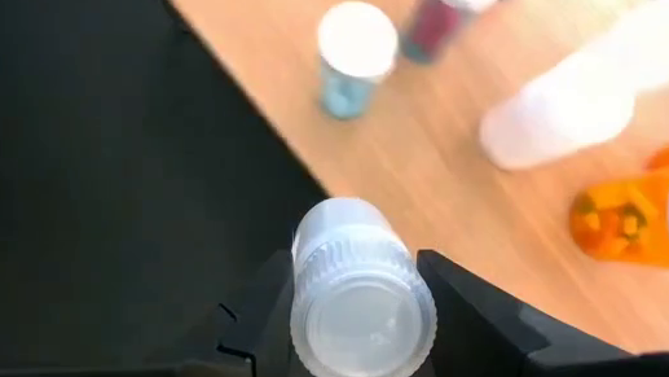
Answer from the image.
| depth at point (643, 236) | 6 inches. |
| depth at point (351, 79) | 6 inches. |
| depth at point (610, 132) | 6 inches. |
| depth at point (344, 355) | 3 inches. |
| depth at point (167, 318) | 9 inches. |
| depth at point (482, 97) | 8 inches. |
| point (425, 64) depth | 8 inches. |
